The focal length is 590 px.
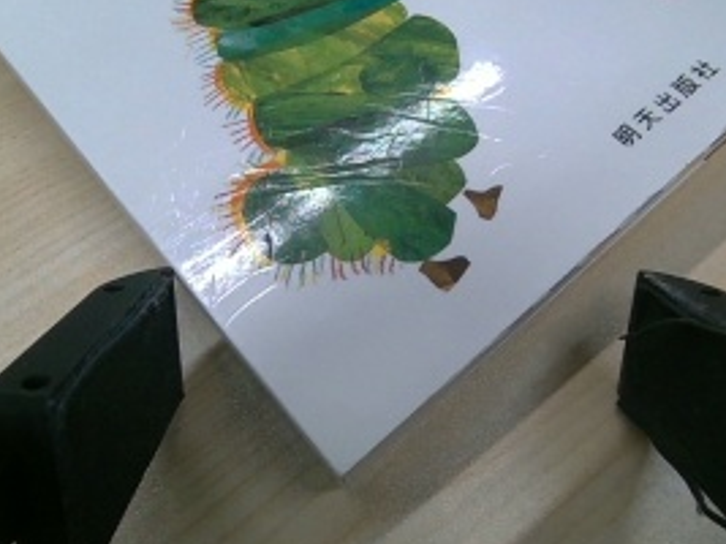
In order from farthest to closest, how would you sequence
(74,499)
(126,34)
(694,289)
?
(126,34) → (694,289) → (74,499)

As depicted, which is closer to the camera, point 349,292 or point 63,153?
point 349,292

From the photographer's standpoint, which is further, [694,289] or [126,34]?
[126,34]

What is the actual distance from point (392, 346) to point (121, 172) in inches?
2.03

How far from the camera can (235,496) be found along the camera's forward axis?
0.311 feet

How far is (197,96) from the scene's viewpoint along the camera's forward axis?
98 mm

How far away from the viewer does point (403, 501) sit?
94 millimetres

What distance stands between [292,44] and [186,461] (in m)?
0.073

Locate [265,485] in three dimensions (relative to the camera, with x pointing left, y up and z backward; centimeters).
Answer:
(1.6, -3.5, -9.5)

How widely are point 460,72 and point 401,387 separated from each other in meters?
0.054

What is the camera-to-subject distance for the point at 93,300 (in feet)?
0.253

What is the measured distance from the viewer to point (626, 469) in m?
0.097

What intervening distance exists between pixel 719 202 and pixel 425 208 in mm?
69

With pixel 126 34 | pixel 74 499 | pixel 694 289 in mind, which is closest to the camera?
pixel 74 499

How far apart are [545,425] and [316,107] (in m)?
0.065

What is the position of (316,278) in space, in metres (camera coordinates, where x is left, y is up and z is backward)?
(0.007, -0.001, -0.085)

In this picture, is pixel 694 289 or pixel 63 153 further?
pixel 63 153

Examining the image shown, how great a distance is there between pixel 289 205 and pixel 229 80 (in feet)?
0.088

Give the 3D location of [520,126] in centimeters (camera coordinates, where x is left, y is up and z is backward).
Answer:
(-2.5, 2.3, -9.4)

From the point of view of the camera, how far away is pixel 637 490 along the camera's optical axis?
0.095 metres

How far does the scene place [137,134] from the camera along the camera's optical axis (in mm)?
96

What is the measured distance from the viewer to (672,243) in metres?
0.114

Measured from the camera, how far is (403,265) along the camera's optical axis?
86 mm
